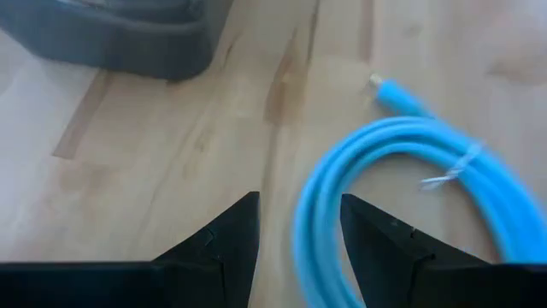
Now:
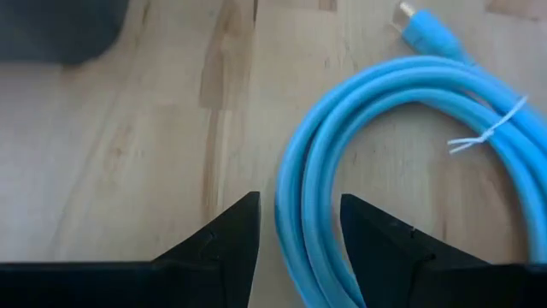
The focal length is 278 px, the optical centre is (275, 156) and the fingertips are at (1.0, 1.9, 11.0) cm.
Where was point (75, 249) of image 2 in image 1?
[156, 231]
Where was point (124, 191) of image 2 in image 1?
[201, 180]
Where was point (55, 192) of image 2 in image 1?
[150, 176]
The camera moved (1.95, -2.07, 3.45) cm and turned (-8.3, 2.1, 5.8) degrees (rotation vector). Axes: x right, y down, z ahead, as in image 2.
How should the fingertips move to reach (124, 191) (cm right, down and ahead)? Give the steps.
Same point in image 1: (201, 180)
Lens distortion: small
With the camera's turn undone = (201, 180) rotated by (8.3, -2.1, -5.8) degrees = (191, 148)
Disparity in x = 191 − 124 = 67 px
Pixels from centre = 191 − 275 = -84 px
Depth = (focal length × move right − pixels from centre × move ahead) / disparity = (278 × 1.95 − (-84) × 3.45) / 67 = (542.1 − (-289.8)) / 67 = 831.9 / 67 = 12.4 cm
Right of the camera = (x − centre x) × depth / focal length = (124 − 275) × 12.4 / 278 = -6.7 cm
Down from the camera = (y − centre y) × depth / focal length = (191 − 156) × 12.4 / 278 = 1.6 cm
Offset = (right, down, depth) − fingertips = (-6.7, 1.6, 12.4) − (1.0, 1.9, 11.0) = (-7.7, -0.3, 1.4) cm
Between the fingers? no
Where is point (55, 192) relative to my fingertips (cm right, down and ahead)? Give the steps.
Same point in image 1: (150, 176)
Lens distortion: small
With the camera's turn undone = (150, 176) rotated by (8.3, -2.1, -5.8) degrees = (139, 149)
Disparity in x = 139 − 55 = 84 px
Pixels from centre = 139 − 275 = -136 px
Depth = (focal length × move right − pixels from centre × move ahead) / disparity = (278 × 1.95 − (-136) × 3.45) / 84 = (542.1 − (-469.2)) / 84 = 1011.3 / 84 = 12.0 cm
Right of the camera = (x − centre x) × depth / focal length = (55 − 275) × 12.0 / 278 = -9.5 cm
Down from the camera = (y − centre y) × depth / focal length = (192 − 156) × 12.0 / 278 = 1.6 cm
Offset = (right, down, depth) − fingertips = (-9.5, 1.6, 12.0) − (1.0, 1.9, 11.0) = (-10.5, -0.3, 1.0) cm
Between the fingers? no
